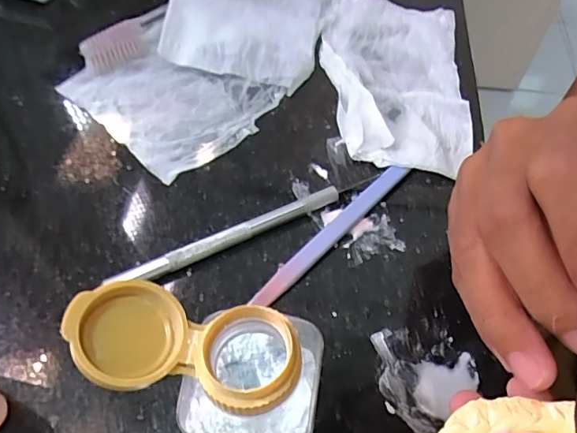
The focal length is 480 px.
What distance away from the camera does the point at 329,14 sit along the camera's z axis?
1.091 feet

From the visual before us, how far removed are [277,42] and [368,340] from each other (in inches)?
7.73

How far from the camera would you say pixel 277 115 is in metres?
0.28

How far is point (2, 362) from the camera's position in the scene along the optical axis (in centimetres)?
20.0

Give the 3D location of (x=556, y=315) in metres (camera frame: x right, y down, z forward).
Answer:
(0.080, 0.029, 0.134)

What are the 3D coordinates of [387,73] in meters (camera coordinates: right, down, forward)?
(0.064, -0.091, 0.304)

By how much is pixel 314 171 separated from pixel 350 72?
0.249ft

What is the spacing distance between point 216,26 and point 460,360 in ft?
0.79

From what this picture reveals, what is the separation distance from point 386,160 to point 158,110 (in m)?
0.13

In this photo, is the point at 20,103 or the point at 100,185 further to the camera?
the point at 20,103

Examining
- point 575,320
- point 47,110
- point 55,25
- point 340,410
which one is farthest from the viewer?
point 55,25

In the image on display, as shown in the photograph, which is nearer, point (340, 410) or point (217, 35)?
point (340, 410)

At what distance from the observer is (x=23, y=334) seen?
20.7cm

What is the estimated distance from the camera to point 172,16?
303 mm

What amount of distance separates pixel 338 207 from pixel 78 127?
15.0cm

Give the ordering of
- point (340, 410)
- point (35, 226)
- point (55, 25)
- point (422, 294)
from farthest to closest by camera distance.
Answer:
1. point (55, 25)
2. point (35, 226)
3. point (422, 294)
4. point (340, 410)

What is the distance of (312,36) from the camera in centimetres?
31.2

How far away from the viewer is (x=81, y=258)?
228 mm

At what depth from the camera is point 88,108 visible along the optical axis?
28.4 centimetres

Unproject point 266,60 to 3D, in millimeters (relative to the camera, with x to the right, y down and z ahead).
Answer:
(-12, -95, 300)

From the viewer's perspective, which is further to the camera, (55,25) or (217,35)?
(55,25)

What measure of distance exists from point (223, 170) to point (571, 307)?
0.591ft

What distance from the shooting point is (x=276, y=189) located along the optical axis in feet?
0.82
